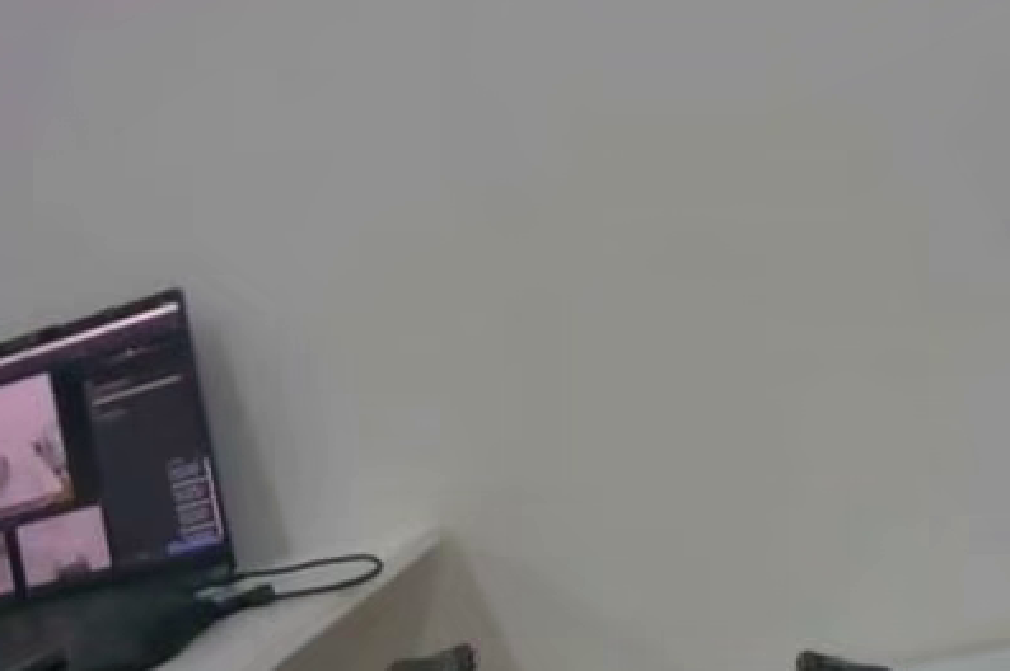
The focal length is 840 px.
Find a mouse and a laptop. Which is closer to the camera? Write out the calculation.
Mouse: pixel (131, 639), depth ≈ 48.1 cm
Laptop: pixel (47, 443), depth ≈ 76.1 cm
Compare the depths: 48.1 < 76.1
Closer to the camera: mouse
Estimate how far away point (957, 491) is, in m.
0.652
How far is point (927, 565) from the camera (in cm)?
66.5
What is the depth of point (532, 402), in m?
0.708
